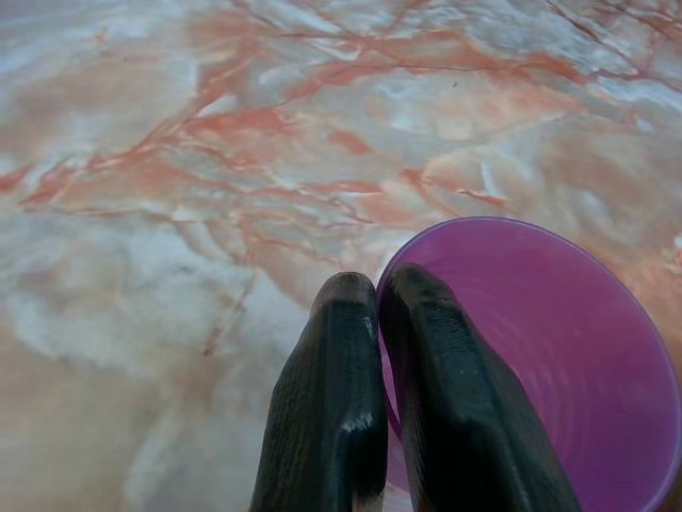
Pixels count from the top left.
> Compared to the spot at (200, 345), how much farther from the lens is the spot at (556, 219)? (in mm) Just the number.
90
